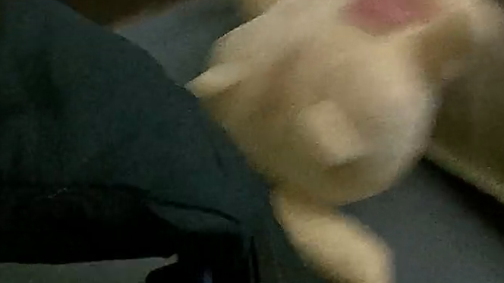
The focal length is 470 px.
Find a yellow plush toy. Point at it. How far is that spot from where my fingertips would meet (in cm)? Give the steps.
Where the fingertips would meet: pixel (222, 225), depth ≈ 13.1 cm
Yellow plush toy: pixel (373, 5), depth ≈ 32.4 cm
Ahead = object depth - fingertip depth = 32.4 - 13.1 = 19.3 cm
Right of the fingertips ≈ 11.0 cm
Down from the fingertips ≈ -10.6 cm
Straight-line distance = √(ahead² + right² + down²) = √(19.3² + 11.0² + (-10.6)²) = 24.6 cm
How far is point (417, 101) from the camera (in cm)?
32.4
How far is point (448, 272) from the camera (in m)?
0.401
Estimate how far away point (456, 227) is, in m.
0.461
